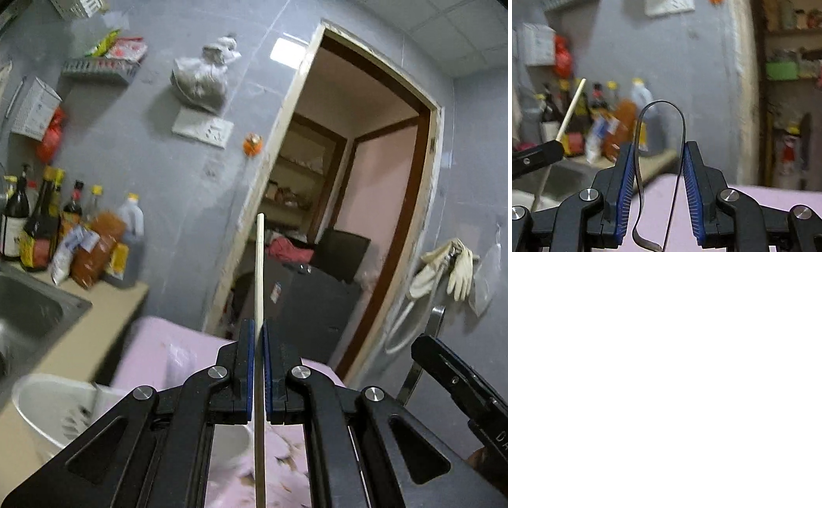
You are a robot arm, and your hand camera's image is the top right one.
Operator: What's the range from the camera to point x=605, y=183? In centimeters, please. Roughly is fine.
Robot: 9 cm
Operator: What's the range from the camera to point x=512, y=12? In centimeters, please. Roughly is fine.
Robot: 73 cm
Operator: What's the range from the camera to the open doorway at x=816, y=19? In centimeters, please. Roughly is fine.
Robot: 154 cm
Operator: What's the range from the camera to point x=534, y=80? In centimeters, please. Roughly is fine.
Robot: 87 cm
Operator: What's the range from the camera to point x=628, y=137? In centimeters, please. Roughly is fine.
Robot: 77 cm
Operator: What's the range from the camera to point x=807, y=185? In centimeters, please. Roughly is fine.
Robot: 139 cm
